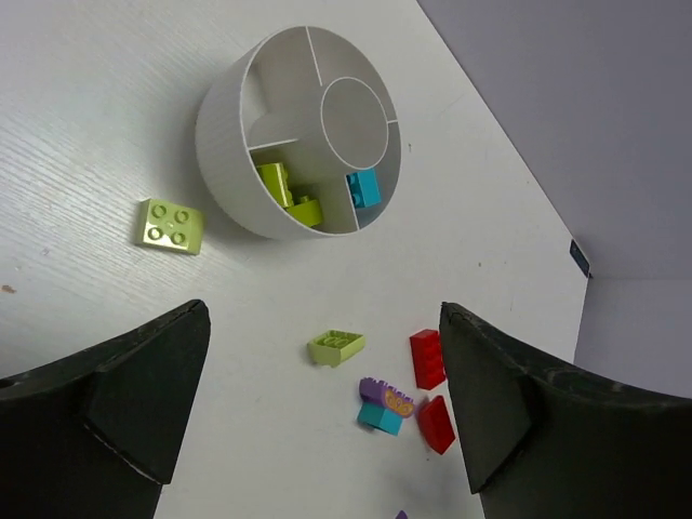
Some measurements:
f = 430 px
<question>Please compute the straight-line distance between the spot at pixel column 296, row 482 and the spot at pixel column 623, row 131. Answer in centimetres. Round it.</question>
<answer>Roughly 61cm.</answer>
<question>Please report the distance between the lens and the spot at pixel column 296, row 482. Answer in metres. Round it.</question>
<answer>I'd estimate 0.39m.</answer>
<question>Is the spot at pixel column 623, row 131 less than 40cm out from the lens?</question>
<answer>no</answer>
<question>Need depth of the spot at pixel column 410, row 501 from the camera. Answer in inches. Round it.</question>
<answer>20in, roughly.</answer>
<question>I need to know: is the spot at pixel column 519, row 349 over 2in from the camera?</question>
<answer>yes</answer>
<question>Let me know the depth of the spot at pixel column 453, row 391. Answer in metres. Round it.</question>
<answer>The camera is 0.13m from the spot at pixel column 453, row 391.</answer>
